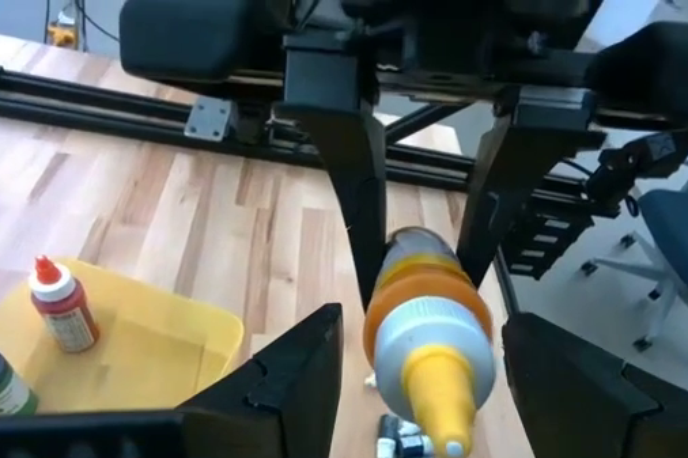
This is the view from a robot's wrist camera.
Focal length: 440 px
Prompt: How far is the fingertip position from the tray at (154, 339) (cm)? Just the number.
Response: 40.8

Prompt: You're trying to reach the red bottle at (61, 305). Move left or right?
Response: left

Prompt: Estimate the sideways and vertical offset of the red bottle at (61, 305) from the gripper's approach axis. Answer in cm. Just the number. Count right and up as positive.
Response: (-27.4, -10.7)

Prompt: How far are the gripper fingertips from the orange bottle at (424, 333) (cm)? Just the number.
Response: 1.6

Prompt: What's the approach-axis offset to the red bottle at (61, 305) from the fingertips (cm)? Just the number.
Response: 21.6

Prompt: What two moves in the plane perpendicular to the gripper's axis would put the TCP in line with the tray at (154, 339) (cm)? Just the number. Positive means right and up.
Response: (-24.2, -17.5)

